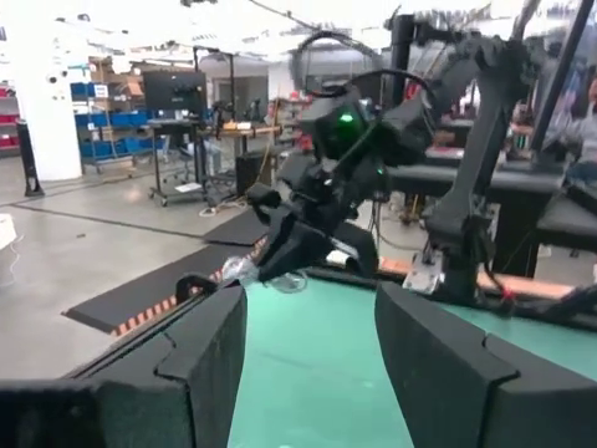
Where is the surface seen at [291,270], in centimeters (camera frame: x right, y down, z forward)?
(-0.9, 5.5, 47.5)

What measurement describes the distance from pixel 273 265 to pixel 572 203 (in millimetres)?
878

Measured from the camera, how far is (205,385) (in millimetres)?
64

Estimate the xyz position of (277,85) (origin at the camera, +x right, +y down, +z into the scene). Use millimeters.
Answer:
(-285, -1885, 5481)

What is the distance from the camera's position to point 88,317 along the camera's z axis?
224.6 centimetres

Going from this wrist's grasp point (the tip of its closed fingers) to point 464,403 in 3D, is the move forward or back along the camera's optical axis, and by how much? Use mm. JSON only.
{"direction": "back", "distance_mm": 43}

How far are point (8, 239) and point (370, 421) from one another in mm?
3791

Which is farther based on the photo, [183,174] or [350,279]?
[183,174]

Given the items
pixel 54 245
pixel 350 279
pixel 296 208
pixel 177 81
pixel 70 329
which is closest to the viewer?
pixel 296 208

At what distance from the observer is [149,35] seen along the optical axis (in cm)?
537.1

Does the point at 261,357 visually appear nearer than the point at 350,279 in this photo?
Yes

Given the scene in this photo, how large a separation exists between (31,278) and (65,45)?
381.9cm

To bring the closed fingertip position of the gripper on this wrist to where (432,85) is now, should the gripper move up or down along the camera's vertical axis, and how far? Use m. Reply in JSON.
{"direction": "up", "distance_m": 0.198}

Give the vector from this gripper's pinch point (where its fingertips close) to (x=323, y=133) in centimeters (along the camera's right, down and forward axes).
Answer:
(2.4, -12.1, 34.4)

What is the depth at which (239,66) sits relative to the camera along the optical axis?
541.1cm

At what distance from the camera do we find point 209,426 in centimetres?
6.7

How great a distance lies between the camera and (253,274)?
18.98 inches

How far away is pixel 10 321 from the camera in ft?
7.242

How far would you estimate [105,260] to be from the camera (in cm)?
306.3

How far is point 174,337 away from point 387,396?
44.9cm

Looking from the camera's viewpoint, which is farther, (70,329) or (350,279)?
(70,329)

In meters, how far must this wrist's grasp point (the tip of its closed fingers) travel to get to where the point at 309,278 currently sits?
0.660

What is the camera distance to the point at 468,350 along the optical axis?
0.069 meters

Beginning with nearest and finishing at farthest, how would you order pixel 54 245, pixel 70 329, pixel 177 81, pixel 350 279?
pixel 350 279, pixel 70 329, pixel 54 245, pixel 177 81

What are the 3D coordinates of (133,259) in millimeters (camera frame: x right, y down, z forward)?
(-1297, 279, 3091)

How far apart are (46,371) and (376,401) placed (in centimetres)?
190.3

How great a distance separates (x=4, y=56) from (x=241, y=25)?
3.043 m
